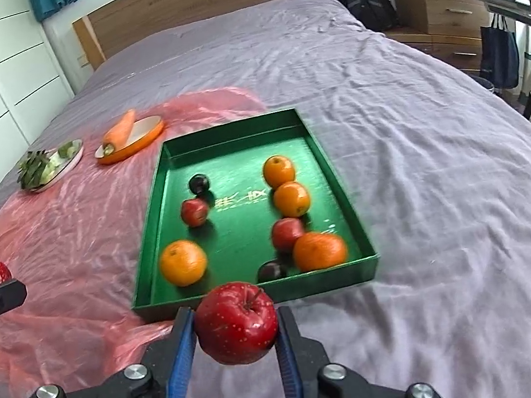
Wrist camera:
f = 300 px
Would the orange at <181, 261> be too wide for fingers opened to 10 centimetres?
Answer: no
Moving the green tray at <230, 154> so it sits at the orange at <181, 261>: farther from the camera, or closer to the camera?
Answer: closer
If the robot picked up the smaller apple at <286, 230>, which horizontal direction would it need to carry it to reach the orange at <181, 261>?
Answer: left
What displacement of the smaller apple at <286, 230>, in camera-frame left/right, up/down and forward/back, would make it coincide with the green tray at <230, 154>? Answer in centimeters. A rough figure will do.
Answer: 5 centimetres to the left, 12 centimetres up, 16 centimetres forward
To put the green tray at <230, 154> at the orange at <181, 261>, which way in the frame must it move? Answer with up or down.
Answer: down
